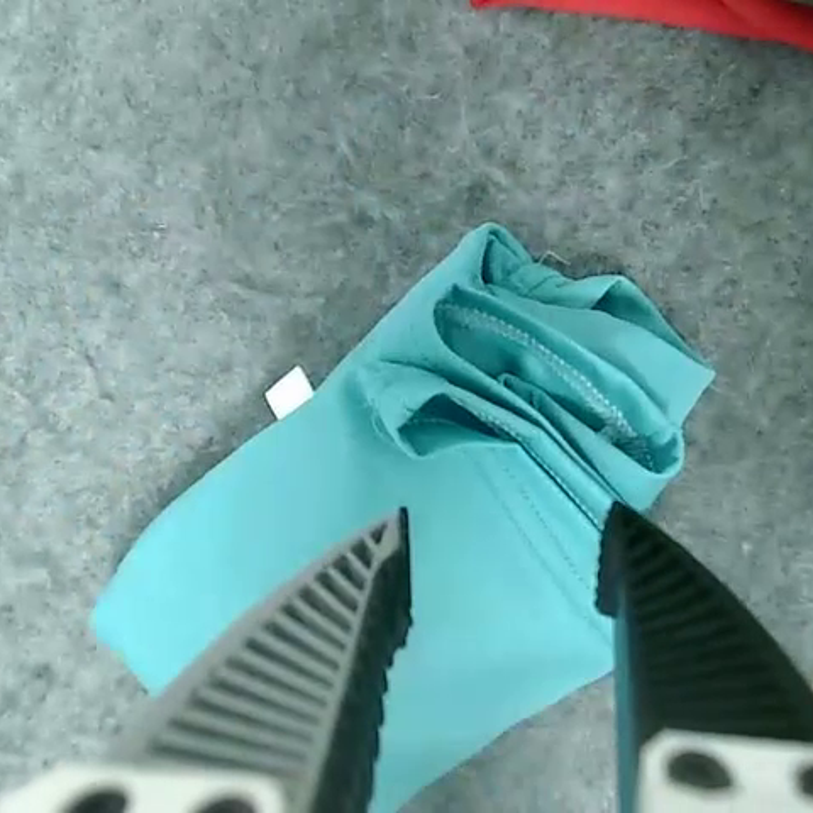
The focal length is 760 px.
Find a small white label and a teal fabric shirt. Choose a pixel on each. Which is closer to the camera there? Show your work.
Small white label: at (293, 390), depth ≈ 24.2 cm
Teal fabric shirt: at (519, 397), depth ≈ 20.7 cm
Depths: 20.7 < 24.2
Closer to the camera: teal fabric shirt
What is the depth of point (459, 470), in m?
0.215
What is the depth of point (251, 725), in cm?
8.3
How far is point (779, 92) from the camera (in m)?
0.233
